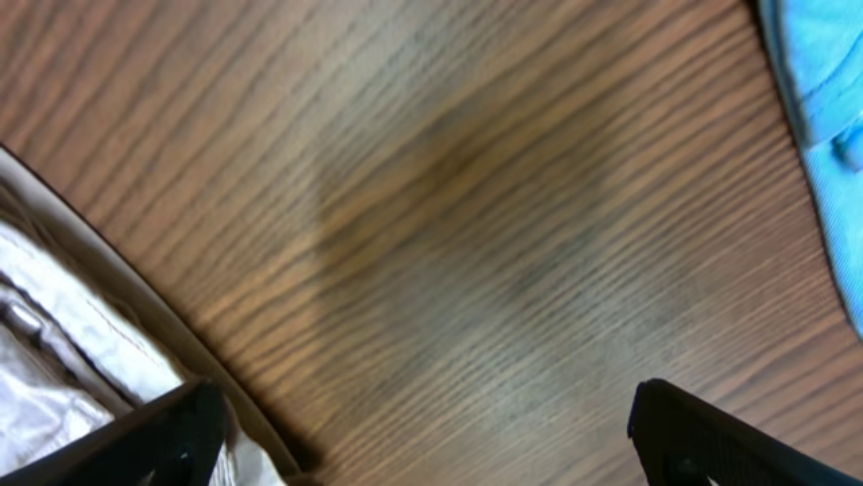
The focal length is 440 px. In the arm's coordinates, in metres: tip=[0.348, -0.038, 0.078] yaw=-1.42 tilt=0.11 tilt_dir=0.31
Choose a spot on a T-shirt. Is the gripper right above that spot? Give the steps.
T-shirt: at (821, 81)
Where the gripper would land: (432, 260)
Offset right in the picture ~ 0.124 m
Offset up in the picture ~ 0.068 m
Picture right, in the arm's axes = (cos(yaw), sin(yaw)) = (cos(-1.42), sin(-1.42)) = (0.150, -0.989)
Picture up, in the arm's axes = (-sin(yaw), cos(yaw)) = (0.989, 0.150)
Move = offset right * picture right + offset up * picture up = 0.124 * (0.150, -0.989) + 0.068 * (0.989, 0.150) = (0.086, -0.112) m
New position = tip + move = (0.348, -0.038) + (0.086, -0.112) = (0.434, -0.150) m
Distance to move = sqrt(0.086**2 + (-0.112)**2) = 0.141 m
Lined up (within 0.02 m)? 0.141 >= 0.02, so no
